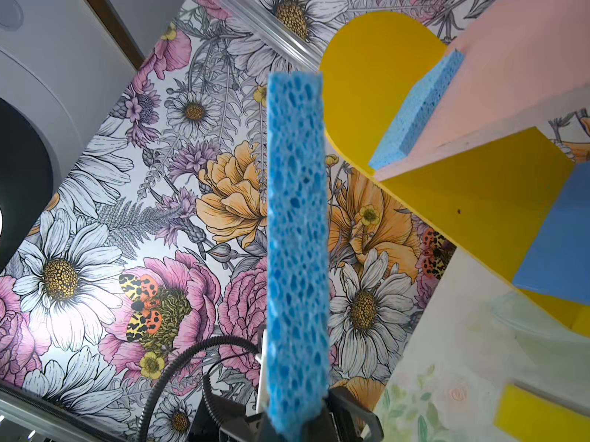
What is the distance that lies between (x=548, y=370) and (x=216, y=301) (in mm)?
656

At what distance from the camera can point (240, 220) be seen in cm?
65.1

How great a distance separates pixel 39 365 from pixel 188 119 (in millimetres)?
648

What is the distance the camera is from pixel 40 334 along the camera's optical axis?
56.4 cm

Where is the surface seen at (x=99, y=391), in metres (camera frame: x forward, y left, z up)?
(0.578, 0.473, -0.386)

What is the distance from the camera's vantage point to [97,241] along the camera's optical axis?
59.3cm

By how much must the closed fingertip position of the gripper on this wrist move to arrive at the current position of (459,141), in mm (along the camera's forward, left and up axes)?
(100, -127, 112)

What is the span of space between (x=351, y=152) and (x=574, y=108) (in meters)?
0.217

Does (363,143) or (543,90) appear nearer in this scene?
(543,90)

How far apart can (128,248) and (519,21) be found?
74.1 cm

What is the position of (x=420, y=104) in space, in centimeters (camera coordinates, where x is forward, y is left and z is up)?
(27.0, -13.3, 11.5)

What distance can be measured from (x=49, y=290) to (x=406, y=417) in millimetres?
870

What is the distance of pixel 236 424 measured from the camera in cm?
6.1

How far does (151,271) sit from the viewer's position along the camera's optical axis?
2.001 ft

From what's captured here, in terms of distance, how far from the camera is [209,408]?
275 mm

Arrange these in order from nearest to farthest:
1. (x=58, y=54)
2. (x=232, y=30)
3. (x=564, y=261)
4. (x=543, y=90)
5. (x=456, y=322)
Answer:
(x=543, y=90)
(x=564, y=261)
(x=456, y=322)
(x=232, y=30)
(x=58, y=54)

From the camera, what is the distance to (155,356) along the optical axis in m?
0.602

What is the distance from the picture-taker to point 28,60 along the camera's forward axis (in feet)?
4.678

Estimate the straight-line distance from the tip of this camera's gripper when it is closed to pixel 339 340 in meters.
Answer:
0.654

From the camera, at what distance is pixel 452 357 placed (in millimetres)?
525

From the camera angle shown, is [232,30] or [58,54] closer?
[232,30]

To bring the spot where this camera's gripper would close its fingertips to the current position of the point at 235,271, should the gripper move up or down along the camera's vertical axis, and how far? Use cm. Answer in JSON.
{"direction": "down", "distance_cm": 7.1}

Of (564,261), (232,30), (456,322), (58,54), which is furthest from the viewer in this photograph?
(58,54)

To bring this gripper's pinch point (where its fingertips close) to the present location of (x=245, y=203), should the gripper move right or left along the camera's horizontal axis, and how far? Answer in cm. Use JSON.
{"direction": "left", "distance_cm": 12.9}

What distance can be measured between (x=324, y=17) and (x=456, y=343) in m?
0.743

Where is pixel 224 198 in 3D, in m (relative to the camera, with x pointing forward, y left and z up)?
(0.646, 0.185, 0.052)

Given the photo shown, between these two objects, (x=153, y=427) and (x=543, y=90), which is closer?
(x=543, y=90)
